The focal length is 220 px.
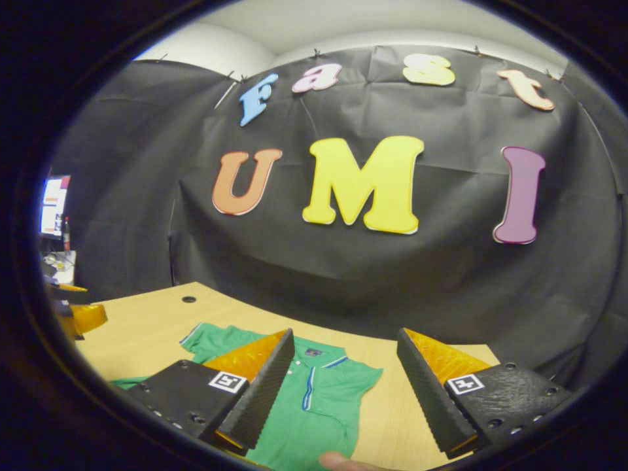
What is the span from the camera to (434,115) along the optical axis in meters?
0.463

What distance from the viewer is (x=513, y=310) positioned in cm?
34.8

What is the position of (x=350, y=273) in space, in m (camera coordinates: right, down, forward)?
(0.103, 0.121, 0.578)

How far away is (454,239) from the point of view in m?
0.445

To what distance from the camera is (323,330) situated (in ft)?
1.904

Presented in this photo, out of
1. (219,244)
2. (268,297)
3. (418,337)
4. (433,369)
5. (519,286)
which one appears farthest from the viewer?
(219,244)

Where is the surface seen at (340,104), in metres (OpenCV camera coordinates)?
(0.071, -0.538, 0.618)

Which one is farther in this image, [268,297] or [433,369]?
[268,297]

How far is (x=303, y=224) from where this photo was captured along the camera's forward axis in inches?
25.87

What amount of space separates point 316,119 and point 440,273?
0.718 meters

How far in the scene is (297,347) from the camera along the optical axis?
18.23 inches

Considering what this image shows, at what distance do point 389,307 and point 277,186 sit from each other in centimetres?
57.0

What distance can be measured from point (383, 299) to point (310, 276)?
0.770ft

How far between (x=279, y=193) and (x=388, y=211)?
370 mm

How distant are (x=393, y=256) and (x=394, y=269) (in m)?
0.041

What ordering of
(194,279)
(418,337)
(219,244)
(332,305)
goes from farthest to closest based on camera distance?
(194,279), (219,244), (332,305), (418,337)

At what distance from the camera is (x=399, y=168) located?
1.701 feet

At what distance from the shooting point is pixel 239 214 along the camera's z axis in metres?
0.741

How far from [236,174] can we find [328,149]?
0.389m

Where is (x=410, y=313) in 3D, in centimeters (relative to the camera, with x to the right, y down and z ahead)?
(26.9, 25.6, 51.4)

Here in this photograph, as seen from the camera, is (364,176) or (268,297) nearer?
(364,176)

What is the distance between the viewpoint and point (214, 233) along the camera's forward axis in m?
0.798

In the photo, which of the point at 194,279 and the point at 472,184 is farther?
the point at 194,279
